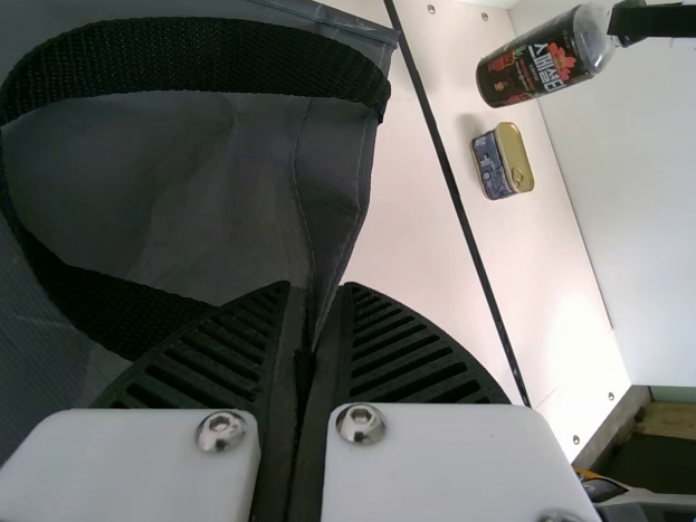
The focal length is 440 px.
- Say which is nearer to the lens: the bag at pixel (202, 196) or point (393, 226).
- The bag at pixel (202, 196).
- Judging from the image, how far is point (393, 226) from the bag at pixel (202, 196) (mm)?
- Approximately 281 mm.
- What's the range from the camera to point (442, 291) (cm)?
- Approximately 53.0 cm.
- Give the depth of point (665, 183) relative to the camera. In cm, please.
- Approximately 66.3 cm.
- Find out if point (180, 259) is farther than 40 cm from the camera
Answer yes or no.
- No.
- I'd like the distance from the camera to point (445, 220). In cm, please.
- Approximately 55.6 cm.
